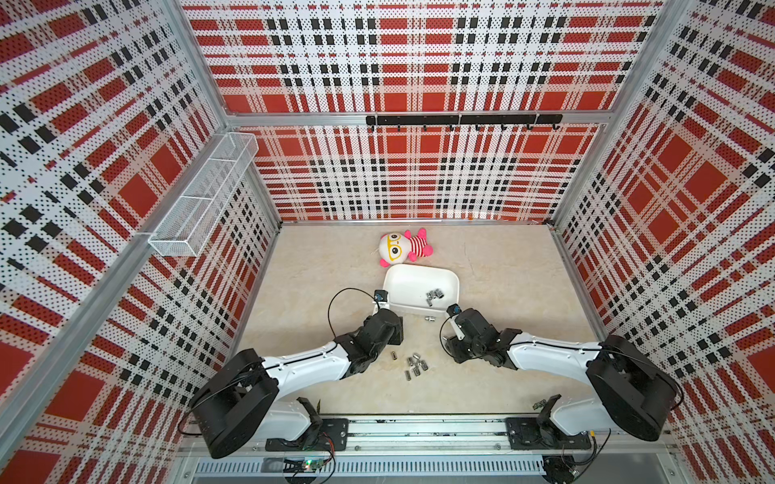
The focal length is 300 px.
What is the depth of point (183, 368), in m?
0.747
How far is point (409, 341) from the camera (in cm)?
91.7
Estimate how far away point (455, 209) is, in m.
1.272
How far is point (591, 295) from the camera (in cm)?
107.0
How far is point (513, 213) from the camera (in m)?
1.257
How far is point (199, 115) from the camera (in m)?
0.823
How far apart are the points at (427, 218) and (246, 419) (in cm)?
99.9
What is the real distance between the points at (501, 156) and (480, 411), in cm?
82.7
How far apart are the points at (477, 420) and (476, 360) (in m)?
0.158
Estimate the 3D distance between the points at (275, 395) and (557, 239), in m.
1.159
